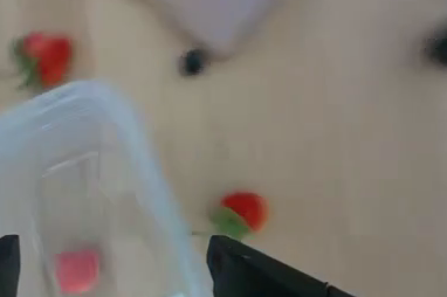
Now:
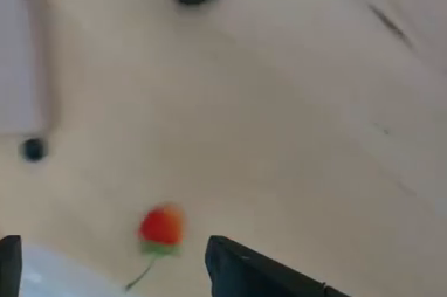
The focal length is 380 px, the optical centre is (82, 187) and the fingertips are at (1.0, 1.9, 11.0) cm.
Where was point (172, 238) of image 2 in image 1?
[252, 223]
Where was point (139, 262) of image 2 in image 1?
[206, 224]
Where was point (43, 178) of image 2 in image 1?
[179, 92]
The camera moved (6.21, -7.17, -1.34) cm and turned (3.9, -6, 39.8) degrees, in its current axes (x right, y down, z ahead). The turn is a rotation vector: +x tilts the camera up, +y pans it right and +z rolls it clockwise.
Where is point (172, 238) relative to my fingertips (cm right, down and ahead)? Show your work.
Same point in image 1: (252, 223)
Lens distortion: small
Corrected for the turn = (252, 223) rotated by (-3.9, 6, -39.8) degrees = (290, 112)
Shift in y = 112 - 238 = -126 px
Pixels from centre = 112 - 187 = -75 px
Depth = (focal length * move down - pixels from centre * move ahead) / shift = (380 * (-7.17) - (-75) * (-1.34)) / (-126) = (-2724.6 - 100.5) / (-126) = -2825.1 / (-126) = 22.4 cm
Right of the camera = (x - centre x) * depth / focal length = (172 - 82) * 22.4 / 380 = 5.3 cm
Down from the camera = (y - centre y) * depth / focal length = (238 - 187) * 22.4 / 380 = 3.0 cm
Offset = (right, down, depth) - fingertips = (5.3, 3.0, 22.4) - (1.0, 1.9, 11.0) = (4.3, 1.1, 11.4) cm
Between the fingers? no
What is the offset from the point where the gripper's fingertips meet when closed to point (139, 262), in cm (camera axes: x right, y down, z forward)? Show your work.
Same point in image 1: (206, 224)
Lens distortion: small
Corrected for the turn = (206, 224) rotated by (-3.9, 6, -39.8) degrees = (252, 145)
Shift in y = 145 - 262 = -117 px
Pixels from centre = 145 - 187 = -42 px
Depth = (focal length * move down - pixels from centre * move ahead) / shift = (380 * (-7.17) - (-42) * (-1.34)) / (-117) = (-2724.6 - 56.28) / (-117) = -2780.88 / (-117) = 23.8 cm
Right of the camera = (x - centre x) * depth / focal length = (139 - 82) * 23.8 / 380 = 3.6 cm
Down from the camera = (y - centre y) * depth / focal length = (262 - 187) * 23.8 / 380 = 4.7 cm
Offset = (right, down, depth) - fingertips = (3.6, 4.7, 23.8) - (1.0, 1.9, 11.0) = (2.6, 2.8, 12.8) cm
Between the fingers? no
